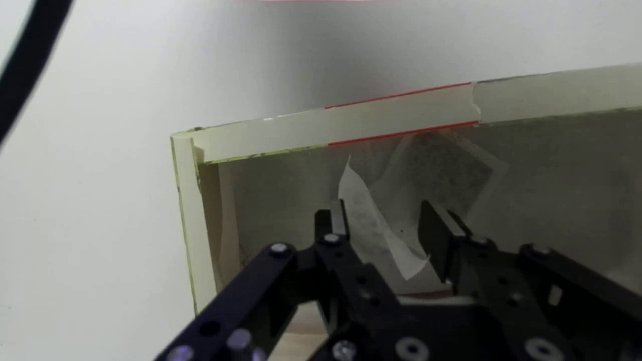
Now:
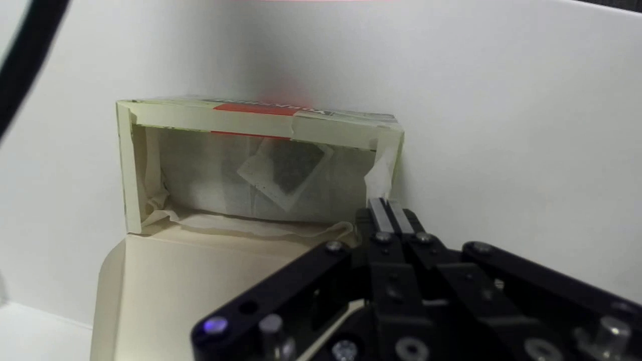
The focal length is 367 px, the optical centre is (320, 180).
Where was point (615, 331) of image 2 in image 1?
on the gripper
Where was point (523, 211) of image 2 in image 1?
out of view
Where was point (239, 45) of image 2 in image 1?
[320, 54]
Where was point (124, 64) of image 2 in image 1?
[176, 117]
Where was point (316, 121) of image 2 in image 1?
[520, 81]
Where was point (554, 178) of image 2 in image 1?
out of view
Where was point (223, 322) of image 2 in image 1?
on the gripper
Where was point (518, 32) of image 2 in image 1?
out of view
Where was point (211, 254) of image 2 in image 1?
out of view
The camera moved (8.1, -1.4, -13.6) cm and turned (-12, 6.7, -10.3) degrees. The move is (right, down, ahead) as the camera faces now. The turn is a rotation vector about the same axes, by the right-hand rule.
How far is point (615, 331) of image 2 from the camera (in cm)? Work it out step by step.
Match in image 1: it moves with the camera, so can't triangulate
Estimated depth ≈ 8.9 cm
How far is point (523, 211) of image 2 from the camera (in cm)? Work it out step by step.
Match in image 1: out of view, so can't triangulate
Estimated depth ≈ 41.7 cm
